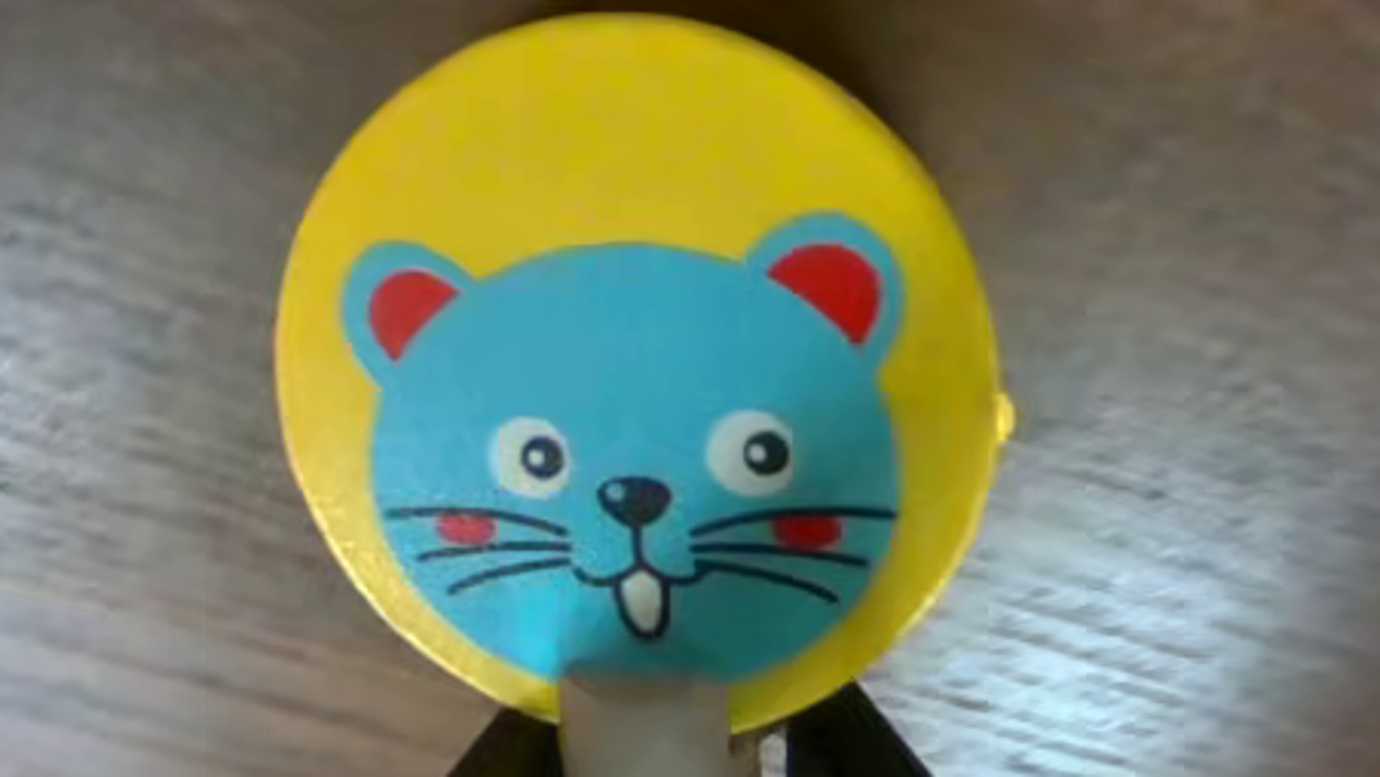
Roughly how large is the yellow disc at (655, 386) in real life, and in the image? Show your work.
Real size: about 4.8 cm
Opposite edges: (331, 170), (944, 579)
Size in the image = sqrt((944 - 331)^2 + (579 - 170)^2) = 737 px
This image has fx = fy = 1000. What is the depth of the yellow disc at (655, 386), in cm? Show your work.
Depth = focal length * real size / size in the image = 1000 * 4.8 / 737 = 6.5 cm
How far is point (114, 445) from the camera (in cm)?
9.1
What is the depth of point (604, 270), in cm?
6.2
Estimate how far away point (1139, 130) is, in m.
0.072
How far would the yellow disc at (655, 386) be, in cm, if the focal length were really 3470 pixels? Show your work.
Depth = focal length * real size / size in the image = 3470 * 4.8 / 737 = 22.6 cm
